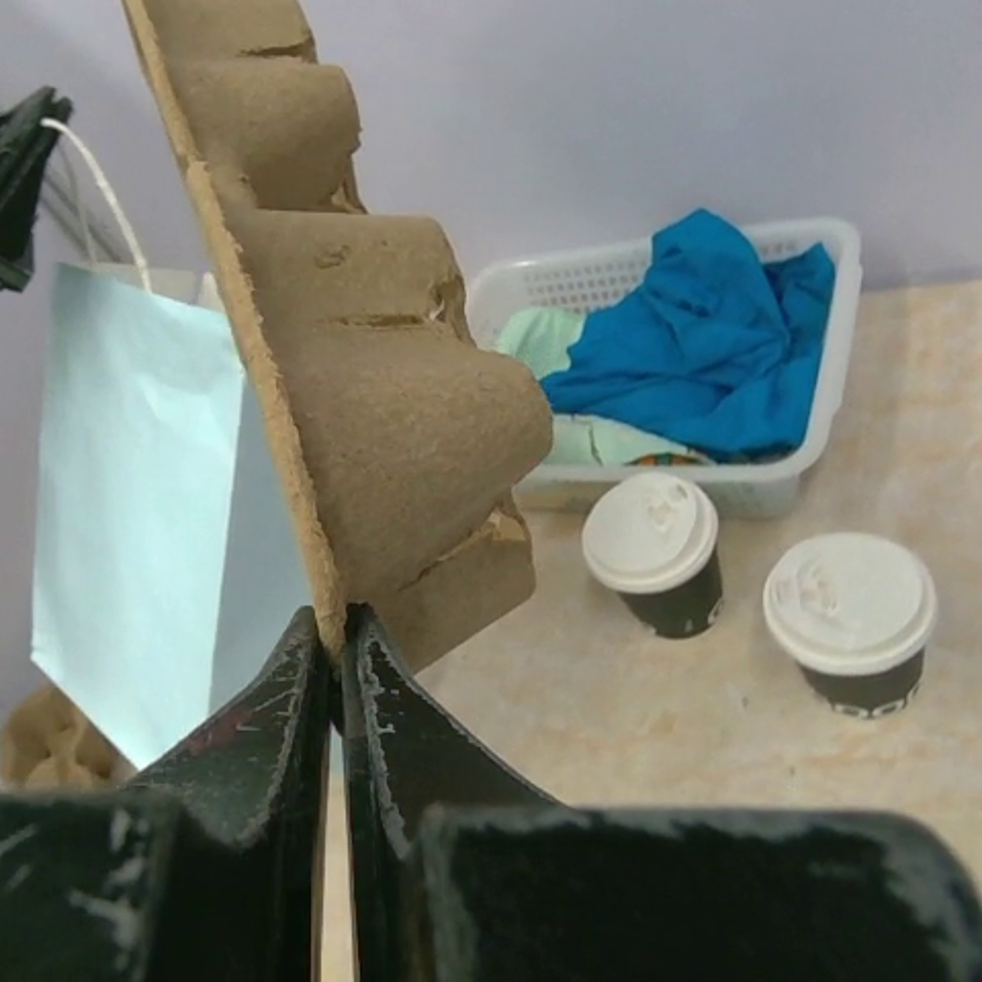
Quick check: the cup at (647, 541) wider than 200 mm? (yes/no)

no

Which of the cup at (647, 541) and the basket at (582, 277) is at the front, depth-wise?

the cup

